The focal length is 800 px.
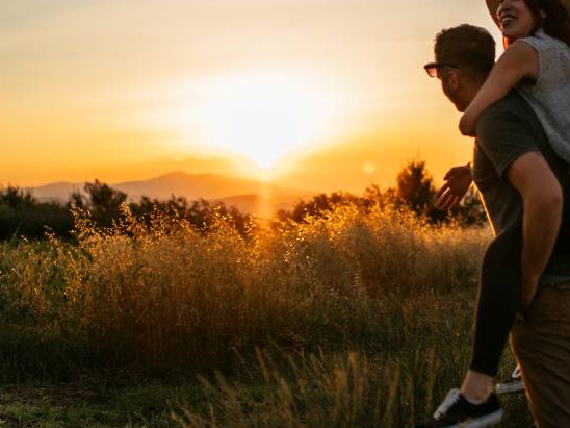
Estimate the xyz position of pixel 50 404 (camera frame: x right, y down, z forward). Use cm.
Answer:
(-186, 151, 643)

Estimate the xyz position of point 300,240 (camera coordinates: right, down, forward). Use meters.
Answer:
(0.20, 0.33, 10.11)

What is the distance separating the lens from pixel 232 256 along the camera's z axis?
7.96 m

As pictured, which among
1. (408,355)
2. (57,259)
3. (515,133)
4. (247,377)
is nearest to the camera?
(515,133)

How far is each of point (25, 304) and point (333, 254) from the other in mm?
3818

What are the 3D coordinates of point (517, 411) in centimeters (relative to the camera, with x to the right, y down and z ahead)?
(133, 113, 451)

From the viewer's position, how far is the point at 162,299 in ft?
24.2

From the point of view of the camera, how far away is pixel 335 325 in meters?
7.34

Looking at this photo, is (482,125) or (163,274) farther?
(163,274)

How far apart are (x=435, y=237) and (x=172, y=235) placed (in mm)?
5877

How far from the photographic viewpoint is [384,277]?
1032 centimetres

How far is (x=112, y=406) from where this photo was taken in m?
6.34

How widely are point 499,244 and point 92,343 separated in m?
5.55

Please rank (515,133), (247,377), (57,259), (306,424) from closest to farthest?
(515,133) < (306,424) < (247,377) < (57,259)

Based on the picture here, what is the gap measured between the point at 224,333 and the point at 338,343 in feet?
3.44

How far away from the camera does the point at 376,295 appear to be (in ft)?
31.8

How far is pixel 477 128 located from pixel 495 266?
1.51ft

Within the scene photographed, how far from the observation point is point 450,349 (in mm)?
5587

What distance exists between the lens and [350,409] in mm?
3522

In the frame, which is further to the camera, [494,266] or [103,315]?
[103,315]

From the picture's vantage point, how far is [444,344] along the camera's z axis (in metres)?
5.50

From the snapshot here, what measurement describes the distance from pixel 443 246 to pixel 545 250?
9.85 meters

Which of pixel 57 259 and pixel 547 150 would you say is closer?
pixel 547 150
